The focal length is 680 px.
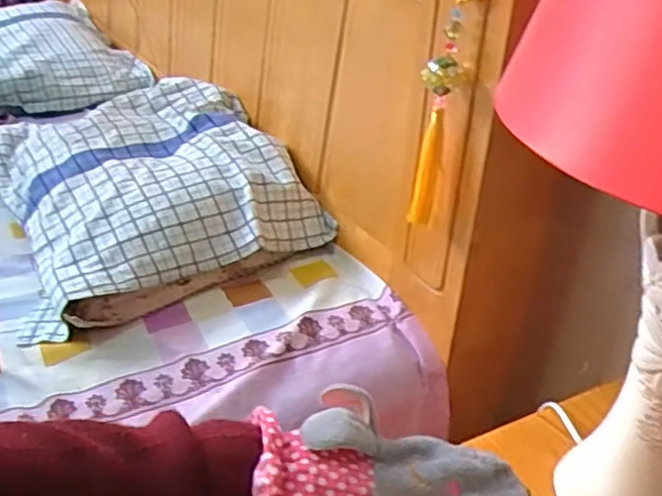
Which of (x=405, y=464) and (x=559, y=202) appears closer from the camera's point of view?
(x=405, y=464)

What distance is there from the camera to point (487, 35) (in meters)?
0.608

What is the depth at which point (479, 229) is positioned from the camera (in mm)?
696

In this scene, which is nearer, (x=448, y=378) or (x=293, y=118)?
(x=448, y=378)

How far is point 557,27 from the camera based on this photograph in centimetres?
36.2

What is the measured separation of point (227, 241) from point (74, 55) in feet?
2.482

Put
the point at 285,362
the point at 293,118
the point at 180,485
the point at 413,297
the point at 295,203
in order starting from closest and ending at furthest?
the point at 180,485, the point at 285,362, the point at 413,297, the point at 295,203, the point at 293,118

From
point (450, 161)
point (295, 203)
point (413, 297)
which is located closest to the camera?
point (450, 161)

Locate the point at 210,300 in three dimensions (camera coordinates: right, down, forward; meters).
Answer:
(-0.145, 0.064, 0.819)

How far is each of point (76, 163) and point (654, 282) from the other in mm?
763

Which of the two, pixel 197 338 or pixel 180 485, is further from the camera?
pixel 197 338

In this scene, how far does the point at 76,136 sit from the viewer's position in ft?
3.279

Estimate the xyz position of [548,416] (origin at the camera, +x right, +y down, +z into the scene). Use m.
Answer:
(0.198, 0.154, 0.619)

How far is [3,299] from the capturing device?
0.830 m

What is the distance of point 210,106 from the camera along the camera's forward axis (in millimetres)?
1060

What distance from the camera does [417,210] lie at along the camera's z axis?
0.687 m

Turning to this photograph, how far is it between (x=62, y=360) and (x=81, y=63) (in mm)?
818

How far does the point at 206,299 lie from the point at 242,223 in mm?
106

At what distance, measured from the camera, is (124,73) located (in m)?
1.359

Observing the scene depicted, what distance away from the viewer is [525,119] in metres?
0.365

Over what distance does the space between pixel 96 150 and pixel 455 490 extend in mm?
769

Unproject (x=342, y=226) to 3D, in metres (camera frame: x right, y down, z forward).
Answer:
(0.015, -0.029, 0.900)

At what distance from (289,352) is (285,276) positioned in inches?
5.84
